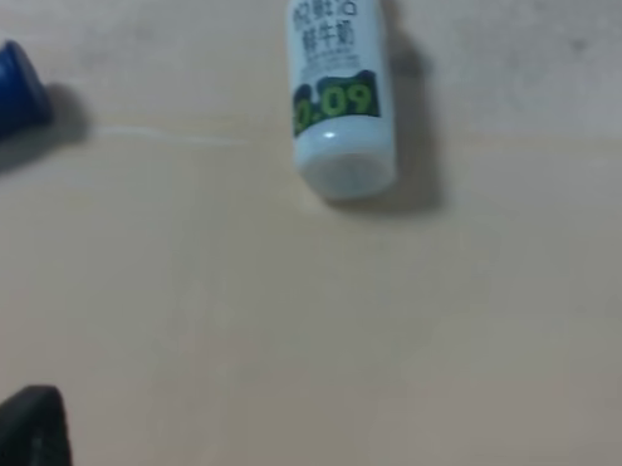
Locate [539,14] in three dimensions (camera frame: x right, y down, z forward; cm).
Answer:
(13.8, -13.2, 46.0)

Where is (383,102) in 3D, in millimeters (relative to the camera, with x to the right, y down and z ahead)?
(36, -64, 371)

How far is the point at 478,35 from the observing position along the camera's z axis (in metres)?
0.46

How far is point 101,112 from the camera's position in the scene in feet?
1.48

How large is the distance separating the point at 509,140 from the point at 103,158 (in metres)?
0.23

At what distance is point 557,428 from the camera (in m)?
0.34

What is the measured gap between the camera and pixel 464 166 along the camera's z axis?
412 millimetres

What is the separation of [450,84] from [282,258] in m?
0.14

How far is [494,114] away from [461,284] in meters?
0.11

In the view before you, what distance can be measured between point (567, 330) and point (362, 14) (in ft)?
0.61

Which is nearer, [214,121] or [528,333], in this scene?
[528,333]

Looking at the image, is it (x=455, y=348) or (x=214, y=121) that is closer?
(x=455, y=348)

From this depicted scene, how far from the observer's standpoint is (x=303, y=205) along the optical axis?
40.9 cm

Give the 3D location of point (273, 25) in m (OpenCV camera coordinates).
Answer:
(-0.023, -0.128, 0.472)

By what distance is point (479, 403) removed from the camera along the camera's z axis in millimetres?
351

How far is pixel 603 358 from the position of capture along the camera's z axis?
1.169ft

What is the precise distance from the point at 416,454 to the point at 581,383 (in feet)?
0.27

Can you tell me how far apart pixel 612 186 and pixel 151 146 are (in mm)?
252

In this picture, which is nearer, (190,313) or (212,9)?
(190,313)

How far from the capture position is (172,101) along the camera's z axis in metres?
0.45

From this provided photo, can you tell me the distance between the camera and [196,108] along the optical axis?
17.56 inches
